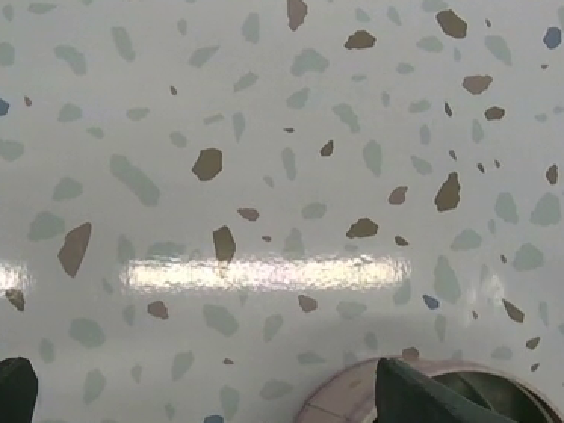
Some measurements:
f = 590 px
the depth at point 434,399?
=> I'd estimate 11.0 centimetres.
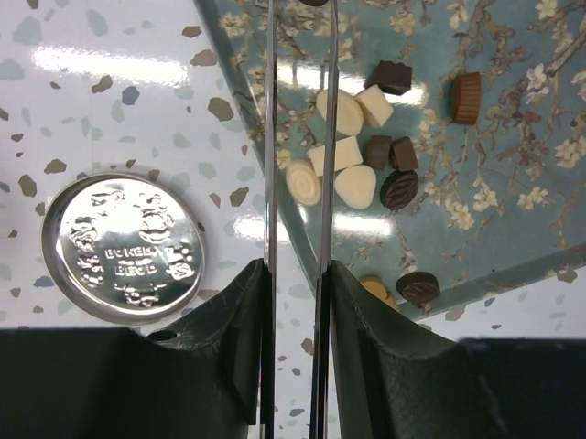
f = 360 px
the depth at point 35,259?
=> I'd estimate 31.8 centimetres.
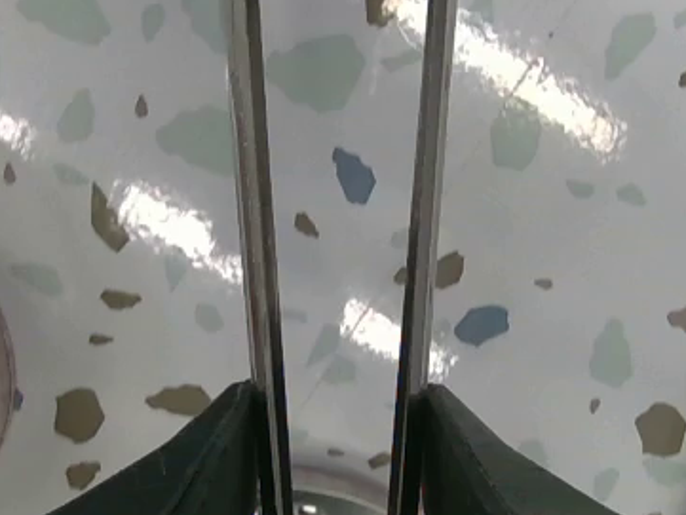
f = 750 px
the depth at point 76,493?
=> I'd estimate 22.3 centimetres.
